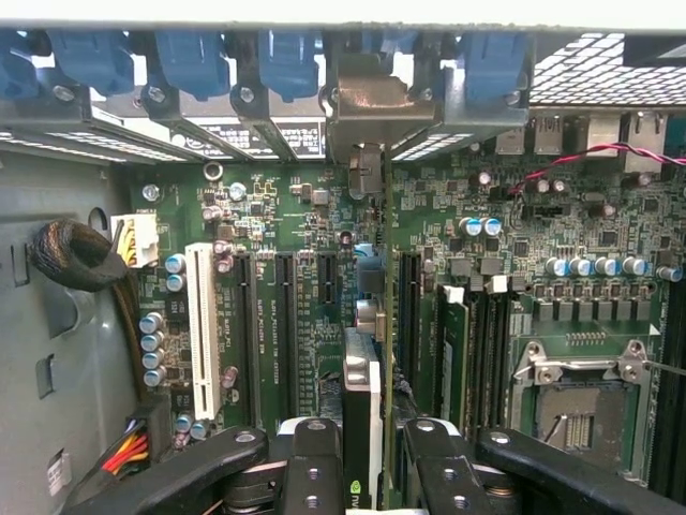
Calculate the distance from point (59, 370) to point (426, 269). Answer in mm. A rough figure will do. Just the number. 164
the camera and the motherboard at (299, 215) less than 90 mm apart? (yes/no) No.
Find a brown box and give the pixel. Brown box not found.
